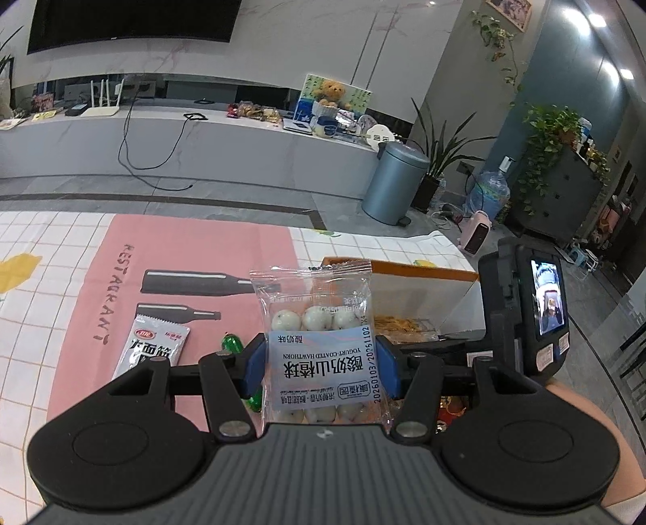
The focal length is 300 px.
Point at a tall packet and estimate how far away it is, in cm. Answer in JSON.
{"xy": [321, 374], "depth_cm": 12.6}
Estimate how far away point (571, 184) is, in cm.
194.5
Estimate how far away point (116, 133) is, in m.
1.024
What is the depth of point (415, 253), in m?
0.552
